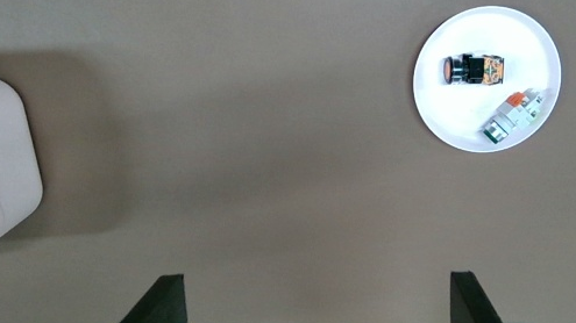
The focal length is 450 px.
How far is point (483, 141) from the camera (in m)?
0.586
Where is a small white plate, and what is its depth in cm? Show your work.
Position in the image: (454, 110)
Edges: (434, 132), (541, 25)
Size in pixels = sqrt((541 - 434)^2 + (132 - 25)^2) = 151 px
Actual size ≈ 18.6 cm
Distance = focal length * actual size / size in pixels = 450 * 18.6 / 151 = 55.4 cm
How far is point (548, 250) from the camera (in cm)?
63.4
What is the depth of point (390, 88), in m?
0.584
